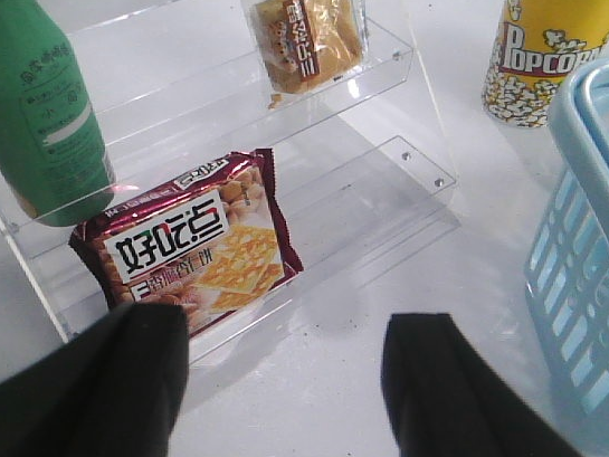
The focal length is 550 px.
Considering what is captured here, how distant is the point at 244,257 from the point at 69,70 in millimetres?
171

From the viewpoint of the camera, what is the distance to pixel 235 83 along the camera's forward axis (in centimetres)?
63.9

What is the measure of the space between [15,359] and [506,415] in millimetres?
425

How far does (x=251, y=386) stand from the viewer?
0.408 metres

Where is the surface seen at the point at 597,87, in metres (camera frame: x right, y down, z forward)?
(0.188, -0.090, 0.357)

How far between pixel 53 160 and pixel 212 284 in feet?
0.449

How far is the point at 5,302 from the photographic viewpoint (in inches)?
17.66

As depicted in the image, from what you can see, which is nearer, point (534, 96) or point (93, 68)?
point (534, 96)

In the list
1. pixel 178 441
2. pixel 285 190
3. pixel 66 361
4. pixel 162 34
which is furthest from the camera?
pixel 162 34

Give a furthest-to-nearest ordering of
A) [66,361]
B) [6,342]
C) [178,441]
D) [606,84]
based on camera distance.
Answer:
[6,342] > [178,441] > [606,84] > [66,361]

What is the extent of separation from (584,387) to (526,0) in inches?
13.22

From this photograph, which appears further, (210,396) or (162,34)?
(162,34)

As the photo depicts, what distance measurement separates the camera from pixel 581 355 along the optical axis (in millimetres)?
371

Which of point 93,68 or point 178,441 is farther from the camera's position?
point 93,68

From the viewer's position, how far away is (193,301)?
39.3 cm

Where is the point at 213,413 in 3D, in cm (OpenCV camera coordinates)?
(-6.5, 13.3, 39.5)

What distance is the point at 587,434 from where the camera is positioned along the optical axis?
0.384 m

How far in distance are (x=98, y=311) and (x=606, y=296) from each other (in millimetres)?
365

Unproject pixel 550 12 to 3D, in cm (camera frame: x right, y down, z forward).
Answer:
(21.7, -19.1, 49.0)

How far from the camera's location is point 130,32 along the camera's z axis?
2.297 feet

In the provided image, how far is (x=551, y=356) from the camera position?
41.9cm

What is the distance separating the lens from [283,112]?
0.420m

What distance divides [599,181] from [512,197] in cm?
24.4
